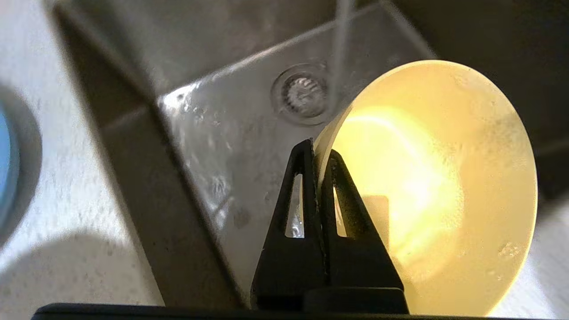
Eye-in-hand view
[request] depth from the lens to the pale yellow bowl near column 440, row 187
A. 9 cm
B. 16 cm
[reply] B
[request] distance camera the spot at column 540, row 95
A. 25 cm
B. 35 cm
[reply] B
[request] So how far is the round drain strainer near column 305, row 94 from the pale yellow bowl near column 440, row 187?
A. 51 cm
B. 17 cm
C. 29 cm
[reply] C
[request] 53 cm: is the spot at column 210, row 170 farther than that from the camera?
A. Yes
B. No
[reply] B
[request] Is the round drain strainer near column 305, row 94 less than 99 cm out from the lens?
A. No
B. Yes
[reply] B
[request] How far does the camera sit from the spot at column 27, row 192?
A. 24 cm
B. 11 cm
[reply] A
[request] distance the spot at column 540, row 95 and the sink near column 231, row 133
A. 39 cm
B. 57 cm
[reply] A
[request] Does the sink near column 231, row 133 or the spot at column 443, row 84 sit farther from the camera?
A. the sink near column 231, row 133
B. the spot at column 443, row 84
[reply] A
